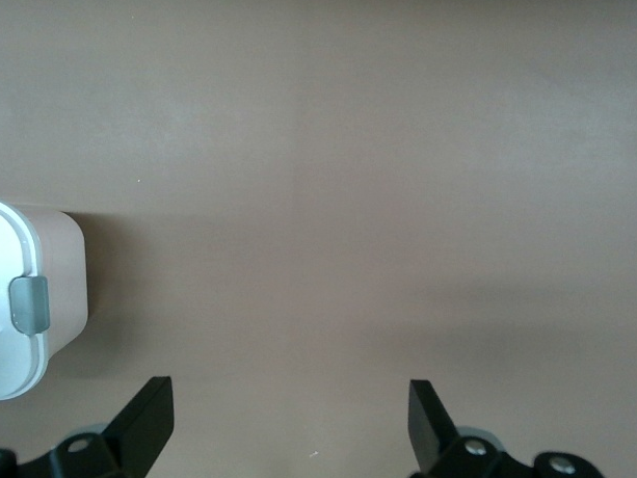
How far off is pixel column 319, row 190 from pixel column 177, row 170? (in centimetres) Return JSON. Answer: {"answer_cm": 20.5}
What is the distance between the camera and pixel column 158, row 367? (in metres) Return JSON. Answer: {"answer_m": 0.615}
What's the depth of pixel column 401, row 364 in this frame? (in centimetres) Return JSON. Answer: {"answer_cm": 60.9}
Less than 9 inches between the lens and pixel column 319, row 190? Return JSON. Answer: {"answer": false}
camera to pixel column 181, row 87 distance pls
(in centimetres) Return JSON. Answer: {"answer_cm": 56.0}
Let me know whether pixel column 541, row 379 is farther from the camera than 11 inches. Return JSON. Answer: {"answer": true}
